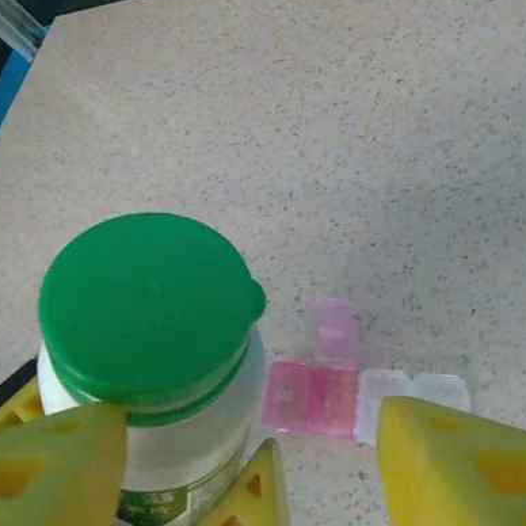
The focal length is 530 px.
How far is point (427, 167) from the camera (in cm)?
36.3
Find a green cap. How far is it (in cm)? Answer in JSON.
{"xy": [151, 302], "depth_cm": 9.1}
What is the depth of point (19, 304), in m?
0.50
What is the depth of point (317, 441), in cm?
31.9
